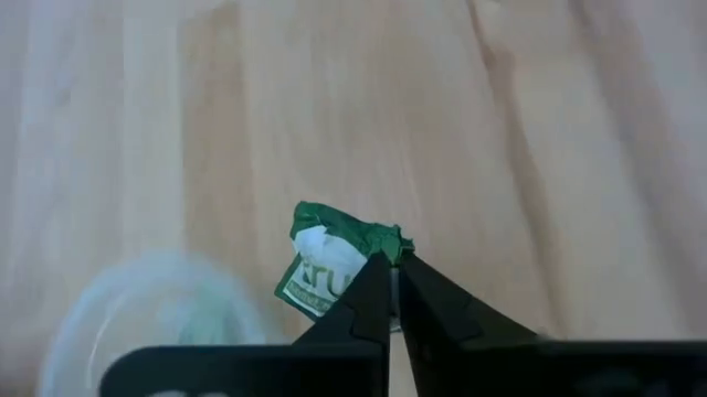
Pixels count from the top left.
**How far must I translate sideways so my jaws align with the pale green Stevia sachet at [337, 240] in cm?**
Seen from the wrist camera, the pale green Stevia sachet at [337, 240] is offset from the fingertips by 1.6 cm left.

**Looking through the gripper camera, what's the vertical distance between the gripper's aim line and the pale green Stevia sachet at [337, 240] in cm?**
In the tool frame, the up-or-down offset from the tool line to the pale green Stevia sachet at [337, 240] is 0.6 cm up.

